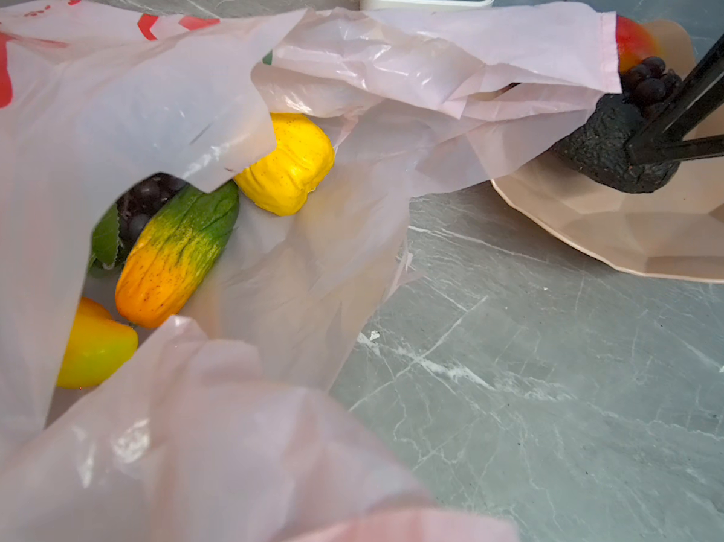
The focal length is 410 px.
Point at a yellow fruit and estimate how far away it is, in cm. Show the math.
Pixel: (288, 164)
Opposite edges: (262, 208), (312, 122)
Size in pixels = √((312 − 262)² + (208 − 122)²) = 99 px
True size ≈ 6.8 cm
Depth = focal length × true size / size in pixels = 410 × 6.8 / 99 = 28.2 cm
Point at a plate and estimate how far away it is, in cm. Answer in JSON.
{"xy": [675, 230], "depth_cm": 31.8}
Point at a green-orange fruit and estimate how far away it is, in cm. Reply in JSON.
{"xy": [171, 262], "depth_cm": 25.7}
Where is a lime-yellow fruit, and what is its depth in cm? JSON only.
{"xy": [93, 346], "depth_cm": 22.2}
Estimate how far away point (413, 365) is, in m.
0.279
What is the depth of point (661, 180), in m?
0.274
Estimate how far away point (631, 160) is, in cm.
27.0
